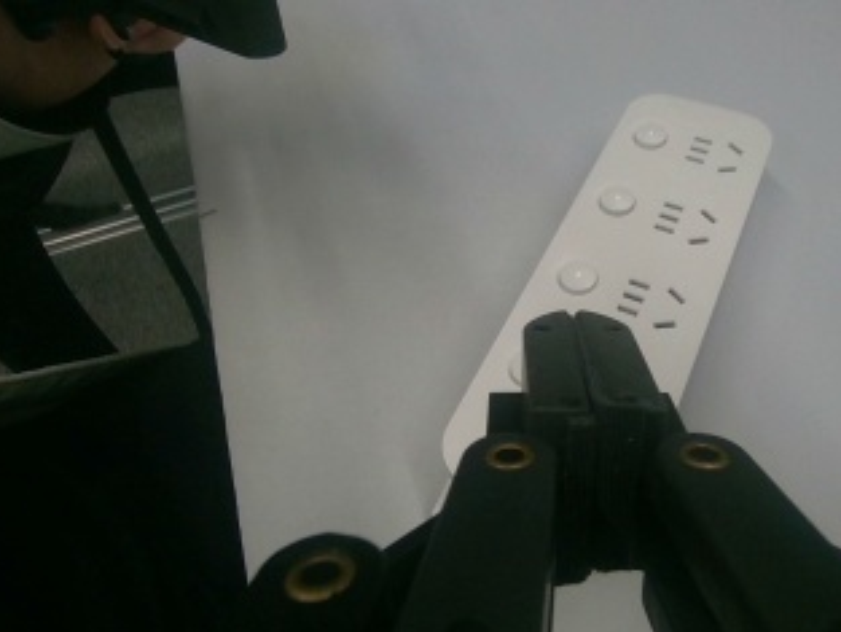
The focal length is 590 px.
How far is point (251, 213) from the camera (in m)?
0.295
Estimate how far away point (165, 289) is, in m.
1.146
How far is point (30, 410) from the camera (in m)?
0.304
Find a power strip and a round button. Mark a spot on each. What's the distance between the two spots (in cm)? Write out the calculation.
Power strip: at (635, 262), depth ≈ 22.8 cm
Round button: at (579, 275), depth ≈ 22.4 cm
Offset in the image plane ≈ 2.3 cm
Depth offset = 22.8 − 22.4 = 0.4 cm
Straight-line distance = √(offset in the image plane² + depth offset²) = √(2.3² + 0.4²) = 2.3 cm
